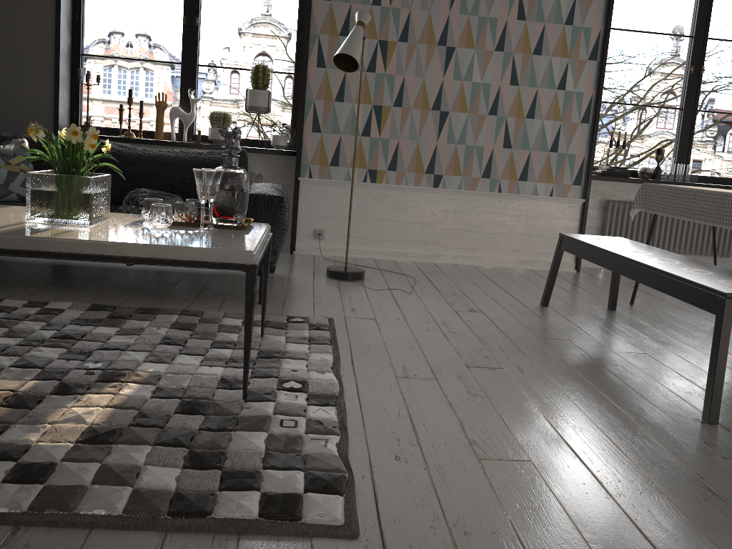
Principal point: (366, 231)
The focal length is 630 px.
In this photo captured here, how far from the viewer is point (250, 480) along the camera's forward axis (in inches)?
61.0

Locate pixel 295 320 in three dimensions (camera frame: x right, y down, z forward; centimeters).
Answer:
(-34, 43, 302)

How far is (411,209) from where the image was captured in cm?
499

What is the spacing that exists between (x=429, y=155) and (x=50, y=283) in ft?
9.27

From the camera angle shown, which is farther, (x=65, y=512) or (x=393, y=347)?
(x=393, y=347)

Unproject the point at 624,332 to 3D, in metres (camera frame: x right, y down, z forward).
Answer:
(1.37, 0.54, 3.35)

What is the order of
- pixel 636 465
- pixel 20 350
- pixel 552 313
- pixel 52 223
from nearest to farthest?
pixel 636 465, pixel 52 223, pixel 20 350, pixel 552 313

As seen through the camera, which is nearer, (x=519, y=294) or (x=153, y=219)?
(x=153, y=219)

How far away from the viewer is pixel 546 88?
195 inches

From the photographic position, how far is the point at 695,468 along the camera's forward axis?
1865mm

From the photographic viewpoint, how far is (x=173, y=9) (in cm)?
3384

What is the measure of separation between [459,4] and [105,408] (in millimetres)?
3981

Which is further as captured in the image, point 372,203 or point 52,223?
point 372,203

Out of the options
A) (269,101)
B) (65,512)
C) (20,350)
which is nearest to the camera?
(65,512)

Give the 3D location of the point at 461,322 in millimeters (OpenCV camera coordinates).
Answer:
(499, 475, 3310)

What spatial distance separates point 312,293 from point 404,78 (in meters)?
2.03

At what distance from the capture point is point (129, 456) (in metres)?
1.62

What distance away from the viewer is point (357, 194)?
16.2 feet

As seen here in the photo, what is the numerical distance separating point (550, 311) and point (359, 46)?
1944 millimetres

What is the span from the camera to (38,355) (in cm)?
229

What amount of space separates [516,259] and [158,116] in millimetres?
3012

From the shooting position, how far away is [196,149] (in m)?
5.08

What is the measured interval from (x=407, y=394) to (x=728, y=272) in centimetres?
152
